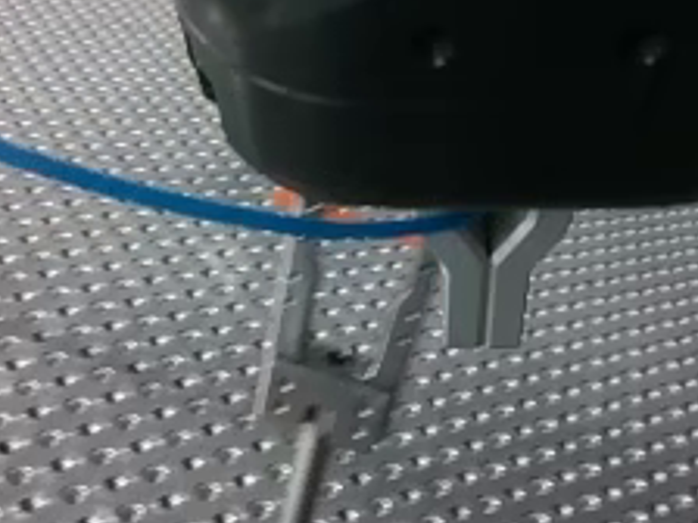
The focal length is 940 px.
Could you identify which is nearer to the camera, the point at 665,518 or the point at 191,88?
the point at 665,518

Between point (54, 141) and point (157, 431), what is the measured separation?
23.1cm

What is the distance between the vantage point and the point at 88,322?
41.0 centimetres

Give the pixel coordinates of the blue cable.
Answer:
(20,157)

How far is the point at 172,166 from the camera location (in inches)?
21.24

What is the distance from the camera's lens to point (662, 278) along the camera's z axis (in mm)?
553

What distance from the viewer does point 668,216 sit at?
2.058ft

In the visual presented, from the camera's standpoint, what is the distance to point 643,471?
0.402 meters

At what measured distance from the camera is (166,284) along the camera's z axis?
0.443m

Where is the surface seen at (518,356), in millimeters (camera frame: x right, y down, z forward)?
(82, 46, 454)

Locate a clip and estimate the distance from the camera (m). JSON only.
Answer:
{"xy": [322, 390], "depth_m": 0.221}

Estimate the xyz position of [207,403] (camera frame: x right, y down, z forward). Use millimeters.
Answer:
(-57, 57, 384)

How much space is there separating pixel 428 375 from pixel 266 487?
0.106 metres

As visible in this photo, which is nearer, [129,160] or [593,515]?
[593,515]

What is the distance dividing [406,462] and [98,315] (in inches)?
5.77

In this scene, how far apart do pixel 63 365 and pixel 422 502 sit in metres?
0.151

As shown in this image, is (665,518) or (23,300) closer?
(665,518)

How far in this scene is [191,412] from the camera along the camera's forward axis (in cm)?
38.1

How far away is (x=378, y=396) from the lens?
0.730ft
